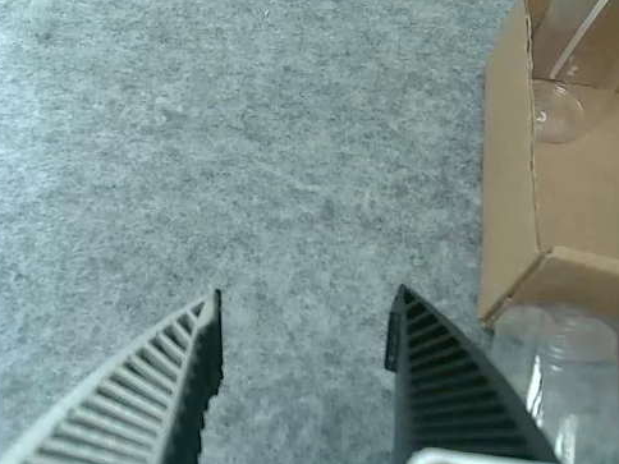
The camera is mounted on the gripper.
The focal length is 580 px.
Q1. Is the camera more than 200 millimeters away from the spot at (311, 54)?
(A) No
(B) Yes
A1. B

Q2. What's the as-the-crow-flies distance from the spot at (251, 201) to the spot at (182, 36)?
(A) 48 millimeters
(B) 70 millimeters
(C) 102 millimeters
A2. C

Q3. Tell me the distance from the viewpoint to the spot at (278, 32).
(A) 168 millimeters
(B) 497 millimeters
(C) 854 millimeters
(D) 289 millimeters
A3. D

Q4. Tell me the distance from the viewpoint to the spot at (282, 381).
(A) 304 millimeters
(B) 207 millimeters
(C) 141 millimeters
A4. B

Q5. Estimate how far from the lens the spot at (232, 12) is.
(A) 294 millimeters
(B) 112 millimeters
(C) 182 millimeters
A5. A

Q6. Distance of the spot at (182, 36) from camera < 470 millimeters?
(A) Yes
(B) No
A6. A

